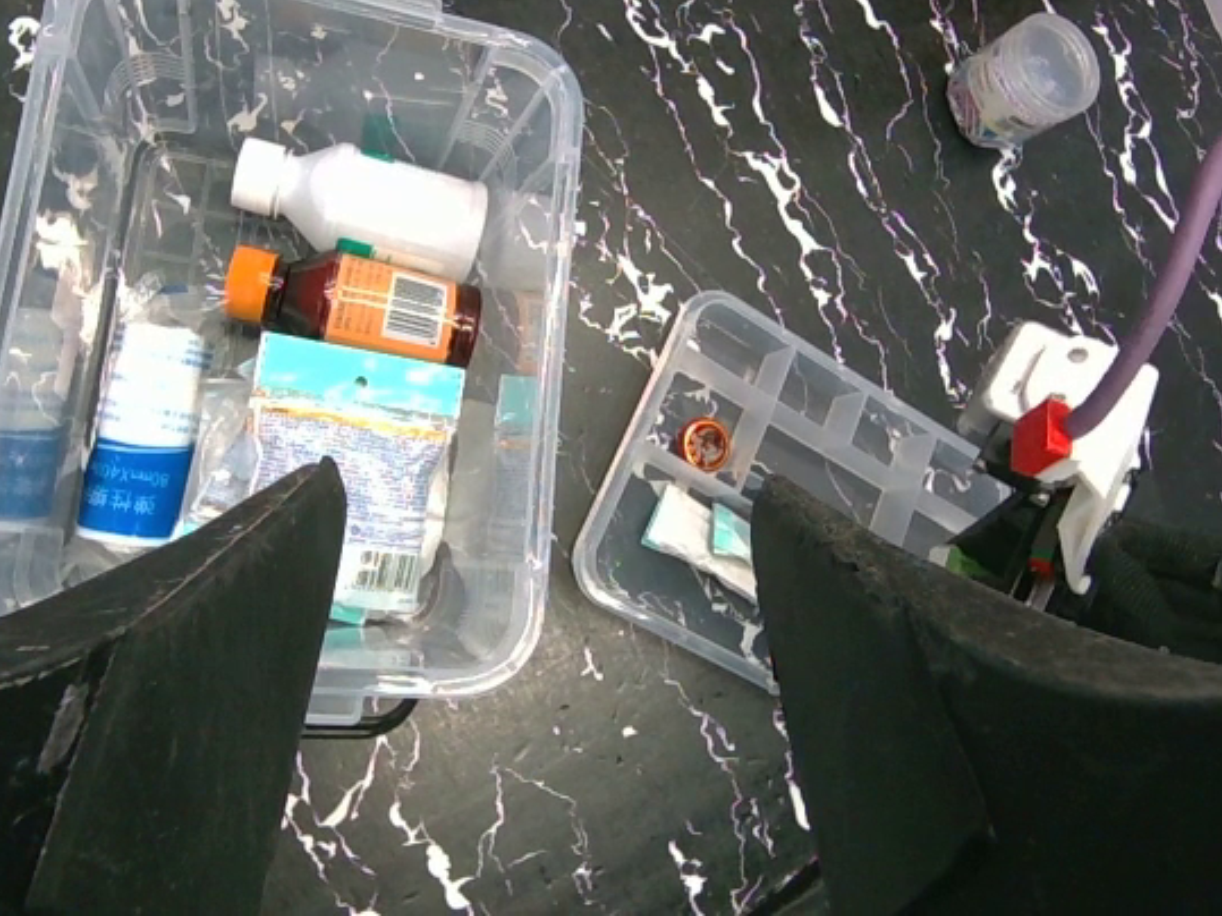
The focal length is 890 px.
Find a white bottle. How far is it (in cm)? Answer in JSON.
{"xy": [420, 218], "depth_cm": 35.9}
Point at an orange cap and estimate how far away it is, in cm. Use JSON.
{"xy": [248, 275], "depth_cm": 34.4}
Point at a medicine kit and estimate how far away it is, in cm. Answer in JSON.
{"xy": [284, 246], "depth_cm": 38.5}
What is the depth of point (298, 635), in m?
0.125
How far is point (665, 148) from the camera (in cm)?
45.3
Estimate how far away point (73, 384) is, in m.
0.323
